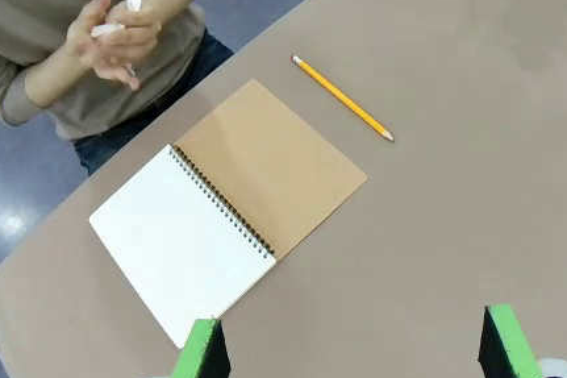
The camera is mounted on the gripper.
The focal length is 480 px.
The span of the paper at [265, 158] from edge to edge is 129 mm.
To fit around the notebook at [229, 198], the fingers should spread 278 mm.
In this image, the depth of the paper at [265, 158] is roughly 560 mm.
